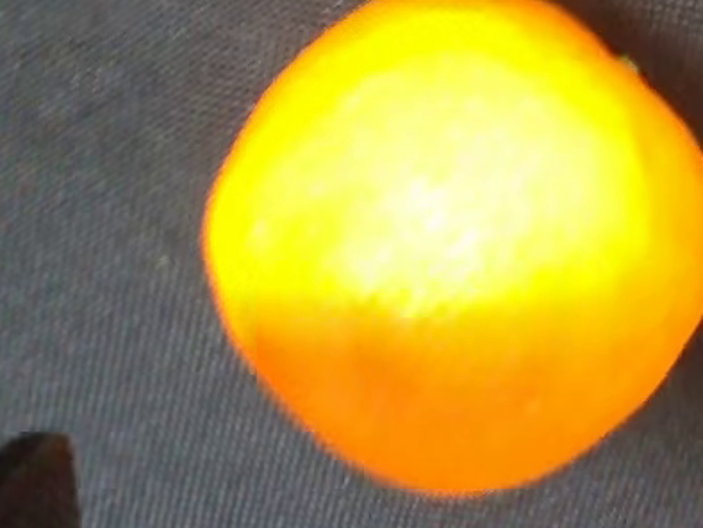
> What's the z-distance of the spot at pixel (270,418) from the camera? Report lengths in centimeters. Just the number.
22
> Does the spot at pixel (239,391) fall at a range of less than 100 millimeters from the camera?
no
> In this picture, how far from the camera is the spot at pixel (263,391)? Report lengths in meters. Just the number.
0.22
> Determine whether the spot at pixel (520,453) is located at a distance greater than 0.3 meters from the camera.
no
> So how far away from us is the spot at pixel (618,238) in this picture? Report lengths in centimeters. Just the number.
15
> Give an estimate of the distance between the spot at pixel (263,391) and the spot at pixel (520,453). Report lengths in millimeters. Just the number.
75
